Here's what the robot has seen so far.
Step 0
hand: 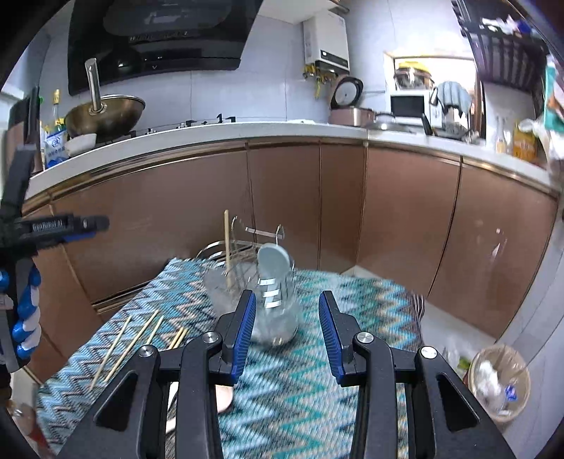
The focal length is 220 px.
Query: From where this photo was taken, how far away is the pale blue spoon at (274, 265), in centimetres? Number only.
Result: 28.3
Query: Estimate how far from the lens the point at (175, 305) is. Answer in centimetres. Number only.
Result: 38.9
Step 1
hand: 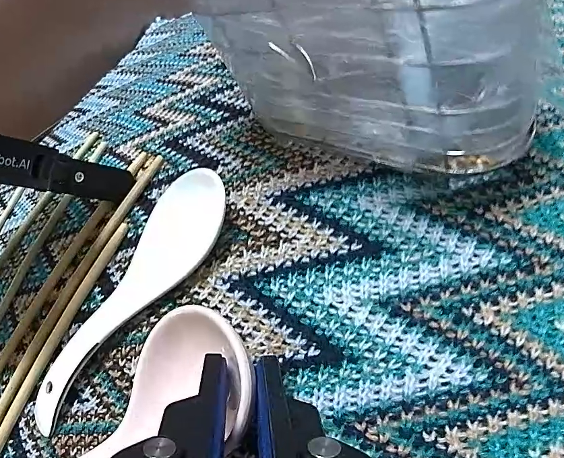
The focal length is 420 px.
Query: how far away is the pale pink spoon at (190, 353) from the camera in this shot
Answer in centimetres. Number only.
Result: 12.5
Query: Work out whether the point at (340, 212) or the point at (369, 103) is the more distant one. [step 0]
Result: point at (369, 103)
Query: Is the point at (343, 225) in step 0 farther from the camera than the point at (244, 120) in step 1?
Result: Yes
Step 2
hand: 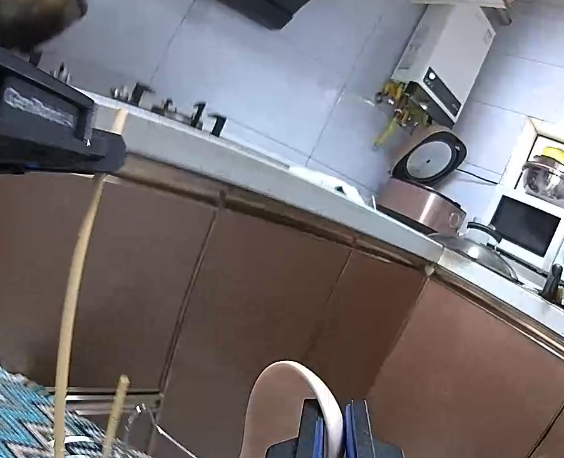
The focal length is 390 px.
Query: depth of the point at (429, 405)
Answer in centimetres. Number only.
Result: 80.1
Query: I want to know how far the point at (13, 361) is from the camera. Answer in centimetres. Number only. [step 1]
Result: 15.8
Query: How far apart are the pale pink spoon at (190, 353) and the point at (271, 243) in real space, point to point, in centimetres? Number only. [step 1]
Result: 5.0
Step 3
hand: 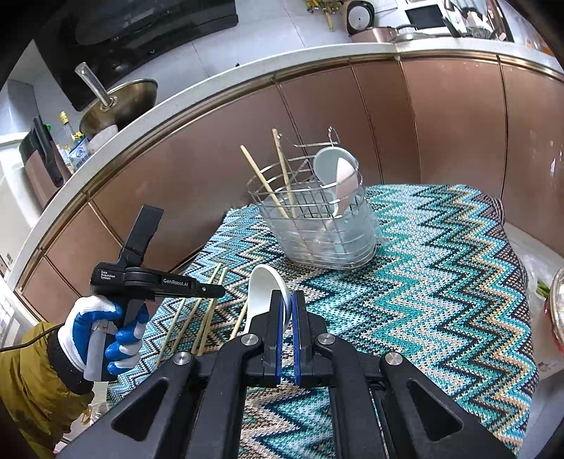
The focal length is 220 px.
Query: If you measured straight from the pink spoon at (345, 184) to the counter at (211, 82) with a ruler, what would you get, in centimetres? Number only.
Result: 43.9
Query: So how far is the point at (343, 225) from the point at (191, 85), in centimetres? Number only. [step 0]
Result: 103.5
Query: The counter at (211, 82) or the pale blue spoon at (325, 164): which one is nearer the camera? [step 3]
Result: pale blue spoon
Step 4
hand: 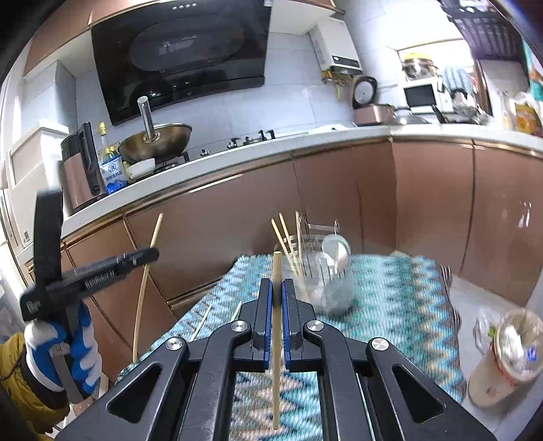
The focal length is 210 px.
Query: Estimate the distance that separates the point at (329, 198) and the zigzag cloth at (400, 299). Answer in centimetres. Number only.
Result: 50.9
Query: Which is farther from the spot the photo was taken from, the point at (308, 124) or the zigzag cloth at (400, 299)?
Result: point at (308, 124)
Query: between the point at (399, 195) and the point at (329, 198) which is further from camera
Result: point at (399, 195)
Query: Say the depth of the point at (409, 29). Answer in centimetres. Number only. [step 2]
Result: 131.0
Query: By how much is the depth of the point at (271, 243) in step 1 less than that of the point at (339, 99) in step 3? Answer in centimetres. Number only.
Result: 40.9
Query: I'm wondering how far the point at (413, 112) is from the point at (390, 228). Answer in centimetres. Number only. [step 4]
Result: 89.2
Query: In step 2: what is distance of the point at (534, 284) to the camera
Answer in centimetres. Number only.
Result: 111.2
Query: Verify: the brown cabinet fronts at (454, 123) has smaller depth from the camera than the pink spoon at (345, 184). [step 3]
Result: No
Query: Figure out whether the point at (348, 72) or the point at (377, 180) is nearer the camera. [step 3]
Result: point at (348, 72)
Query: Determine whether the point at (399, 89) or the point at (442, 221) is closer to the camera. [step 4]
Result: point at (442, 221)
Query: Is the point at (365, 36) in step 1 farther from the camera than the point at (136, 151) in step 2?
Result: No
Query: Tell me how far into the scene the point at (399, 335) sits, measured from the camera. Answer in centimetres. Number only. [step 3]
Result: 18.6
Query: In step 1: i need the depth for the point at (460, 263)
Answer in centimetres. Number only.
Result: 12.2
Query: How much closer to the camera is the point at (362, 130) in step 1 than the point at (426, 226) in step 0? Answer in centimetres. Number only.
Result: 62.8
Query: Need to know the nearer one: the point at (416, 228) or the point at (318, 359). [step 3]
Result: point at (318, 359)
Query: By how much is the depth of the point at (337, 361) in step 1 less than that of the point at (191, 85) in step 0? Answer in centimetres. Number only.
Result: 69.7
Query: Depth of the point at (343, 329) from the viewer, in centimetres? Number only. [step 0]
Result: 7.9
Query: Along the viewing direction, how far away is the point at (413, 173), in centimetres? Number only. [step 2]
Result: 144.4
